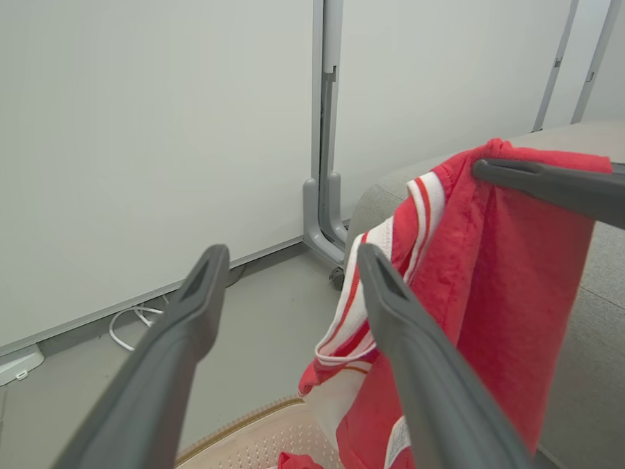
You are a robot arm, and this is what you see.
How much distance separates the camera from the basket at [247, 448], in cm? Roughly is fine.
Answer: 44 cm
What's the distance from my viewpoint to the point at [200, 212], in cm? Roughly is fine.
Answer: 73 cm
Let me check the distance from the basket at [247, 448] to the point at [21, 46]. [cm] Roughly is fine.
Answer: 64 cm
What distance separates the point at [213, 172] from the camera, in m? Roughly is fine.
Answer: 0.70 m
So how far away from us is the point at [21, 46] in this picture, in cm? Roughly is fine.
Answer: 45 cm
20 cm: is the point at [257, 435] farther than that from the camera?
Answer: Yes
